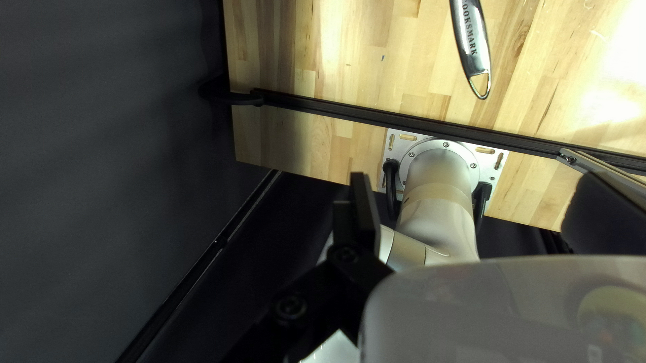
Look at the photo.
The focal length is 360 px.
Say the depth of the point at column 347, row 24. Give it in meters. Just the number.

0.516

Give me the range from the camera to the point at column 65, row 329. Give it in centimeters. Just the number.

48.6

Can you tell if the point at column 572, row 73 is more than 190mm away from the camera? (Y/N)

Y.

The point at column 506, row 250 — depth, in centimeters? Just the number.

89.4

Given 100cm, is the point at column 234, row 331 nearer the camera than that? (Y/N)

Y.

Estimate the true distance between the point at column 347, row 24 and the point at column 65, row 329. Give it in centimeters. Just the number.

57.7

